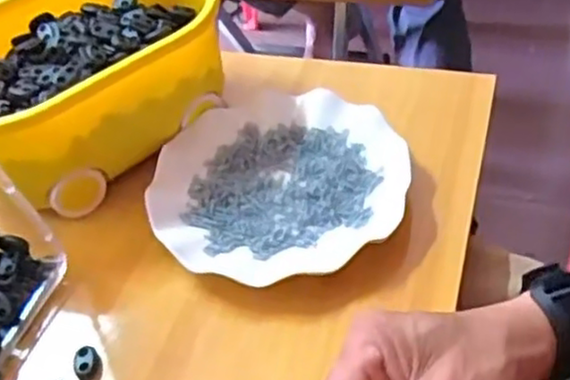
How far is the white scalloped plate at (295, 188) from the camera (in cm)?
50.9
